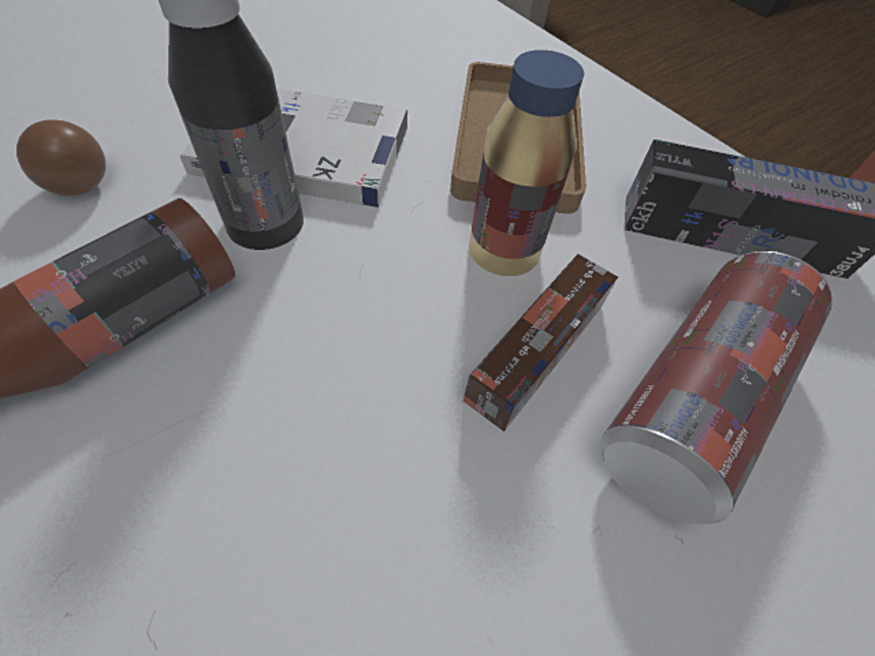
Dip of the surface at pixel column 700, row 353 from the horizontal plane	34 deg
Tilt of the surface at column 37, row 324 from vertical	52 deg
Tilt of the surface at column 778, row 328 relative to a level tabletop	11 deg
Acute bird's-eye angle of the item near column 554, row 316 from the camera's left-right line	51 deg
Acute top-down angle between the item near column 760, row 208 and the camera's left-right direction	14 deg
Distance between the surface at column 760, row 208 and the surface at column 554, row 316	5.7 in
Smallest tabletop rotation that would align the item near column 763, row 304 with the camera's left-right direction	50 deg
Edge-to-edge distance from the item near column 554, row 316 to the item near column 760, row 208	2.5 in
